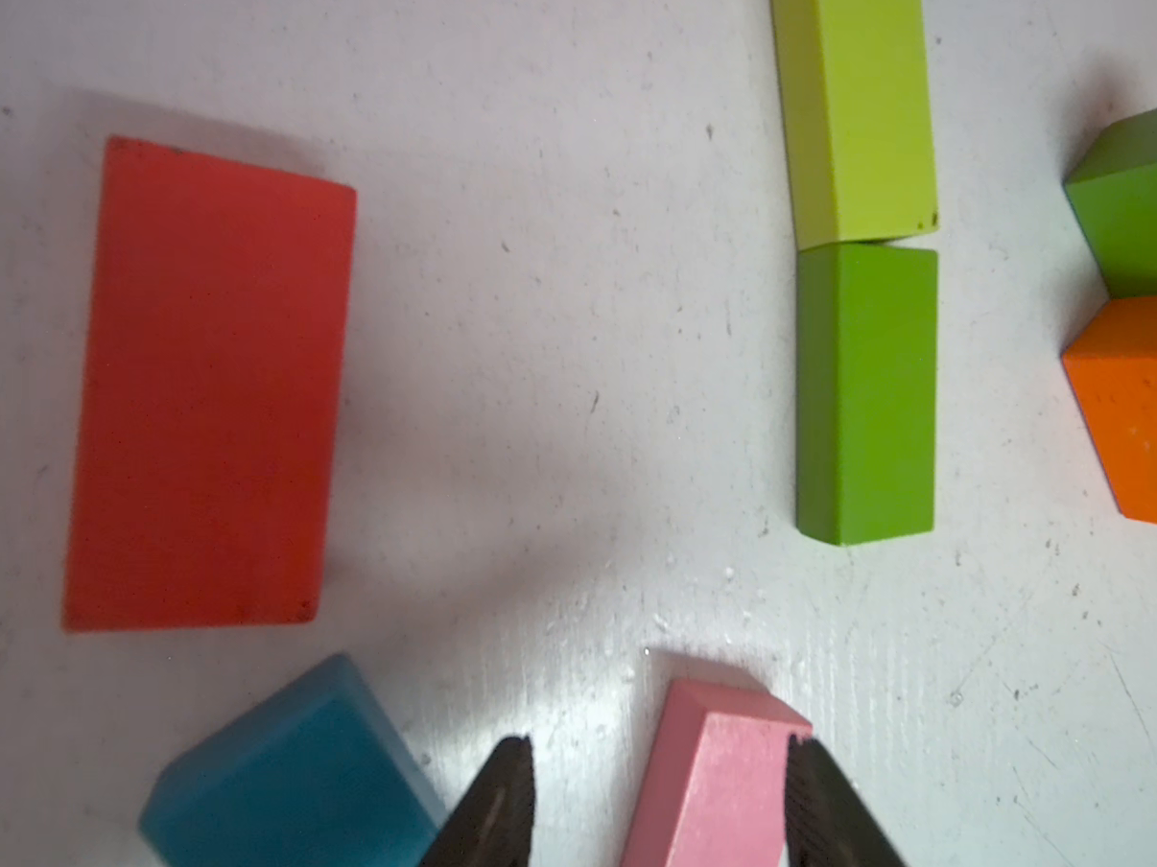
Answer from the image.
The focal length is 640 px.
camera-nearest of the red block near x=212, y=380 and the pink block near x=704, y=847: The red block
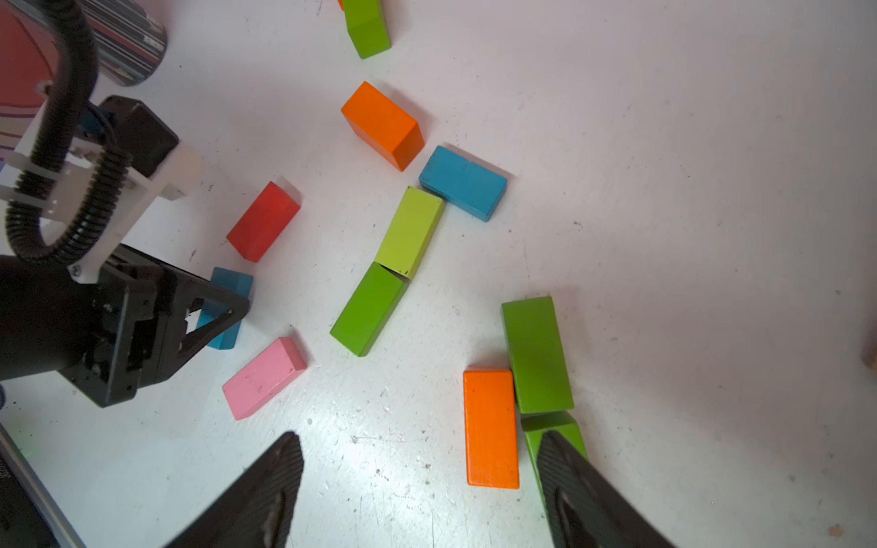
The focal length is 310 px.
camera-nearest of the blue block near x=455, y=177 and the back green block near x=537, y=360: The back green block
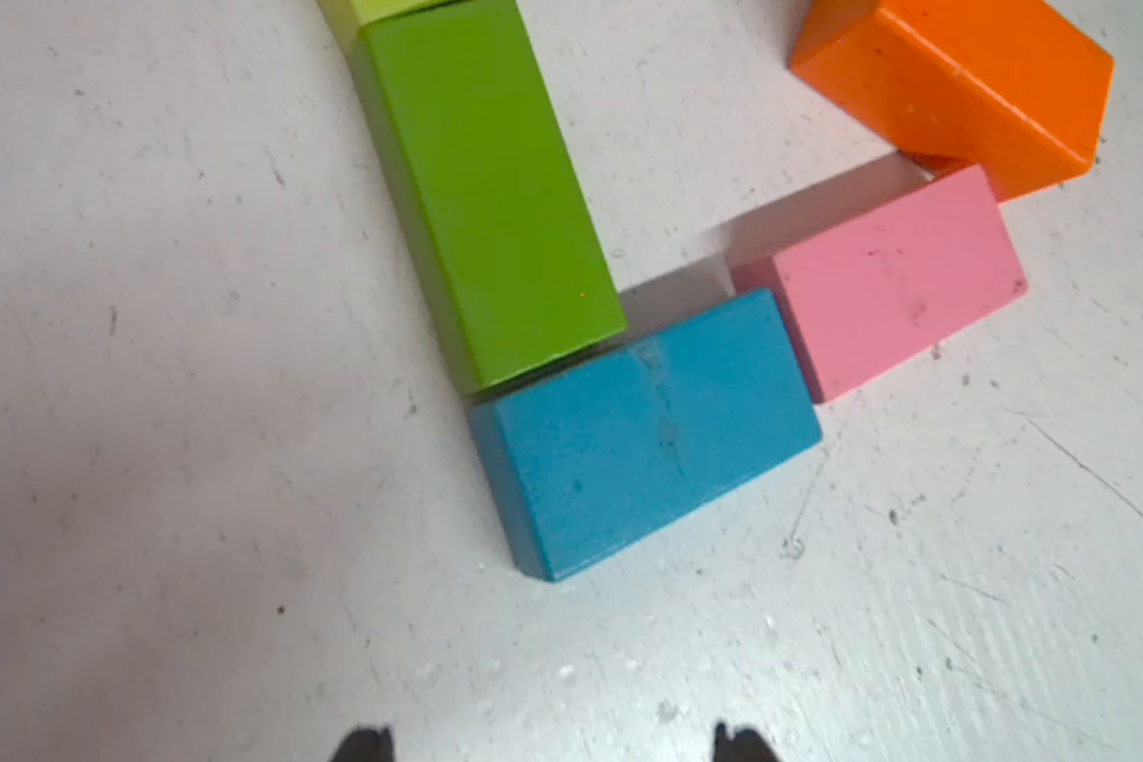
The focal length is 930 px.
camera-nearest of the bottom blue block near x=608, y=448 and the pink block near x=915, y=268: The bottom blue block
